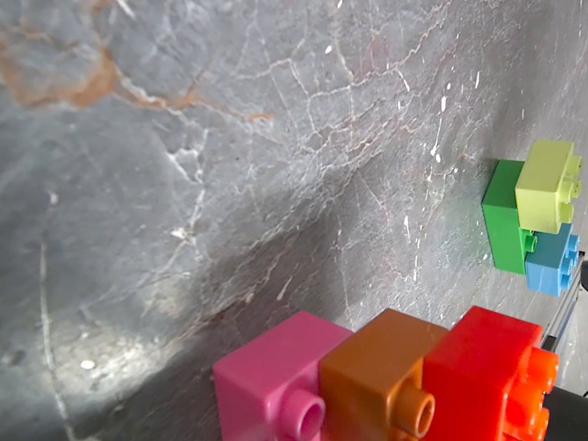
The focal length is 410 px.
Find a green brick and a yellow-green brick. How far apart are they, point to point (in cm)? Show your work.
Green brick: pixel (510, 242), depth: about 24.1 cm
Yellow-green brick: pixel (547, 188), depth: about 20.1 cm
Difference in the image plane: about 2.4 cm
Depth difference = 24.1 - 20.1 = 4.0 cm
Total distance = sqrt(difference in the image plane^2 + depth difference^2) = sqrt(2.4^2 + 4.0^2) = 4.7 cm
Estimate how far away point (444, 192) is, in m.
0.185
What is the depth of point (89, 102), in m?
0.067
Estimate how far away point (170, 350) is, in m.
0.087
